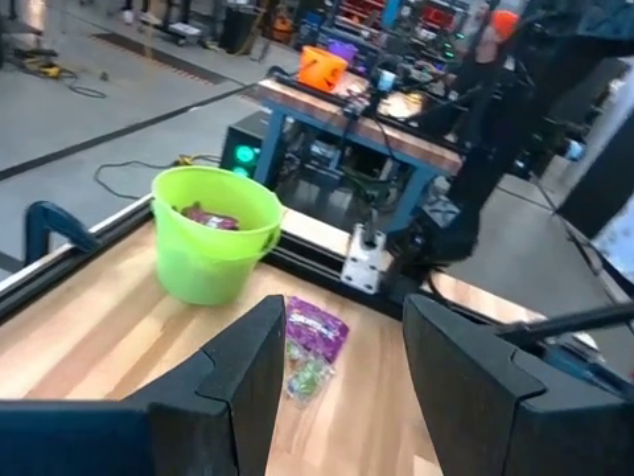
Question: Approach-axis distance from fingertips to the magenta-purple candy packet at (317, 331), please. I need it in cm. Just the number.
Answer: 35.3

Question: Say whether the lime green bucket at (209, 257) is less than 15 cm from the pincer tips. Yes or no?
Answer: No.

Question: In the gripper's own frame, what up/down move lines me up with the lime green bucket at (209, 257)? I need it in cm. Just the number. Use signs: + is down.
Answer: 11.0

